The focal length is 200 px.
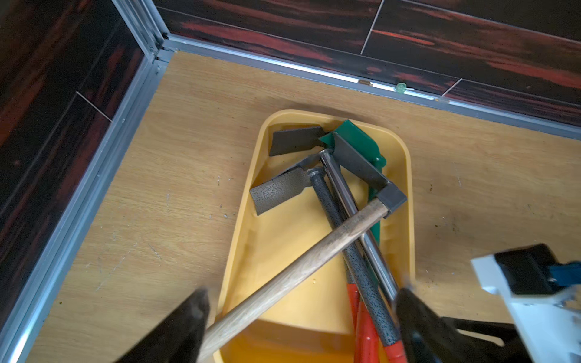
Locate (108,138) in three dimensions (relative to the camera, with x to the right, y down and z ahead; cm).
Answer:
(-37.7, -8.3, 40.5)

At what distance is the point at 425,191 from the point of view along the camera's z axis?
0.396 meters

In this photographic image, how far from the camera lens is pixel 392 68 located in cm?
43.7

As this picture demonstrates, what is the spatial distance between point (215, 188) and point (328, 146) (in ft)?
0.682

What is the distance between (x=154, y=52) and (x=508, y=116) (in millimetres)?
840

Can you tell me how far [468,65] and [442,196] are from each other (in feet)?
0.819

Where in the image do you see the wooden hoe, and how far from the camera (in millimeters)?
(292, 274), 225 millimeters

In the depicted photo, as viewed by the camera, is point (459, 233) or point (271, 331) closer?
point (271, 331)

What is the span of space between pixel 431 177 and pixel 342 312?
0.296 m

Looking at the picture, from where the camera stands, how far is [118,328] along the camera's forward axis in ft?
0.943

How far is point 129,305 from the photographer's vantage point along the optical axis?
29.6 cm

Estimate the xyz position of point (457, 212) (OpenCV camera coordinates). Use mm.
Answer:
(308, 52, 390)

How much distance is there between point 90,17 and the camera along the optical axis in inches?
13.81

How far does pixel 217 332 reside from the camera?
8.12 inches

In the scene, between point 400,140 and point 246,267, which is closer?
point 246,267

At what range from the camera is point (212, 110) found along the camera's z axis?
1.332 ft

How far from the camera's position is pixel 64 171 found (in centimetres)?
35.5

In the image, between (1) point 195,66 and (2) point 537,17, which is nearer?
(2) point 537,17
